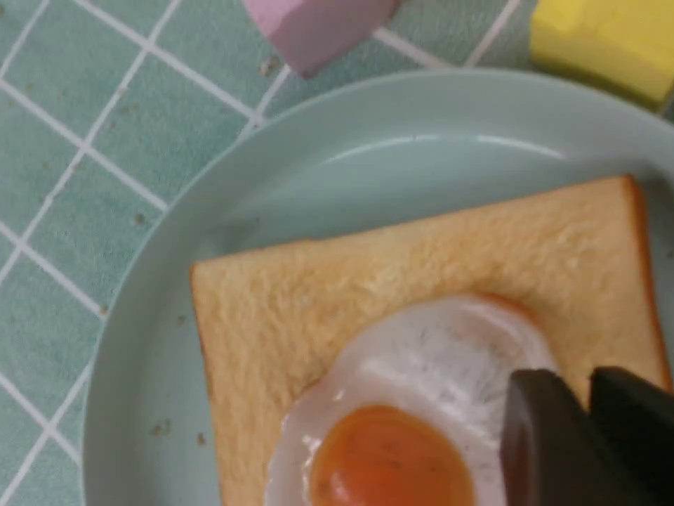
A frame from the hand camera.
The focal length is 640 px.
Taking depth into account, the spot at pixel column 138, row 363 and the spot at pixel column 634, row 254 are 0.139 metres apart.
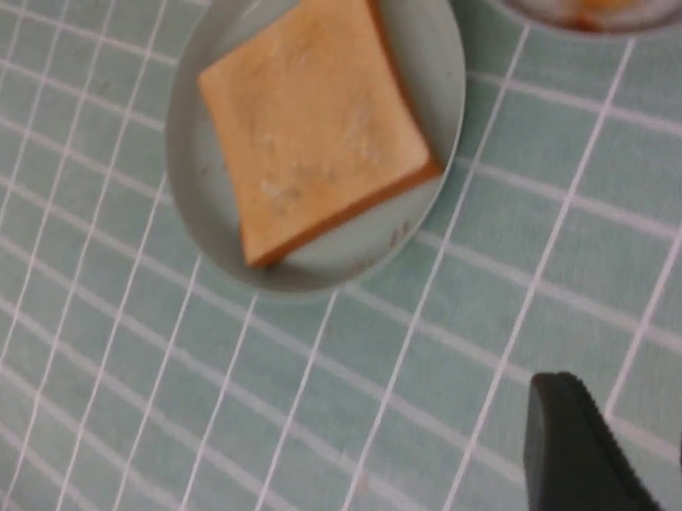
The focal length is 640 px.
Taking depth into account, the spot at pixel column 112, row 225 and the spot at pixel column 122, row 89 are 0.093 metres apart.
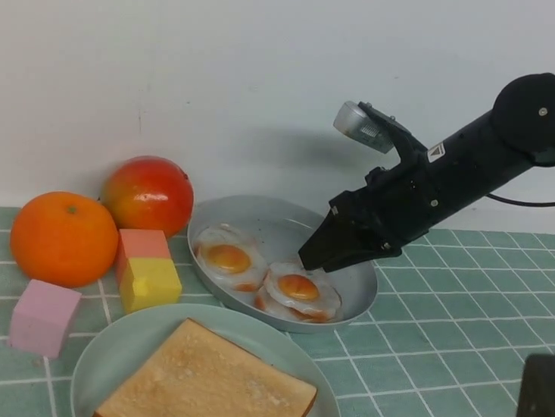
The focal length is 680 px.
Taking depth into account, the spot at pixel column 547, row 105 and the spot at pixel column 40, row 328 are 0.386 metres apart.
